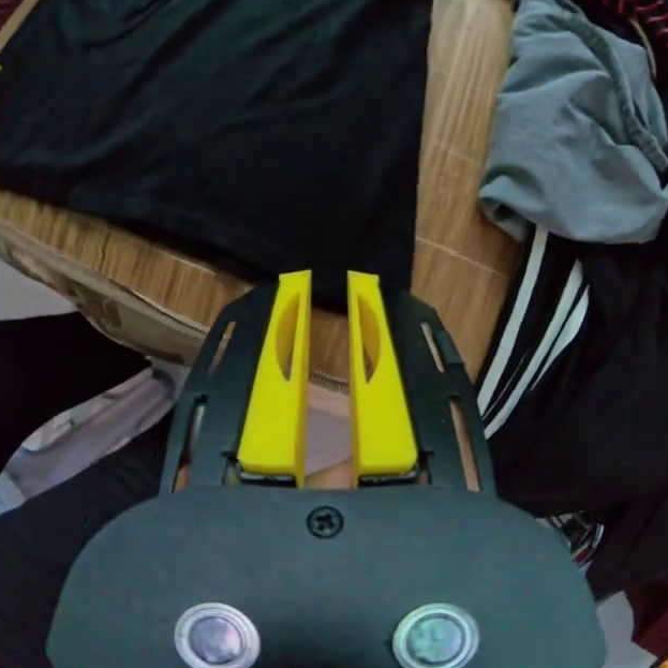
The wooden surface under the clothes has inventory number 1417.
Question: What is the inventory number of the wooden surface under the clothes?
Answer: 1417

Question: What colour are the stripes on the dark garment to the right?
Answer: White

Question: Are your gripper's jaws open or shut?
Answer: Open

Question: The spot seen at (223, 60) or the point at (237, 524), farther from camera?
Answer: The farther one is the spot seen at (223, 60).

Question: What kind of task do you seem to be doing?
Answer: Handling or sorting clothes

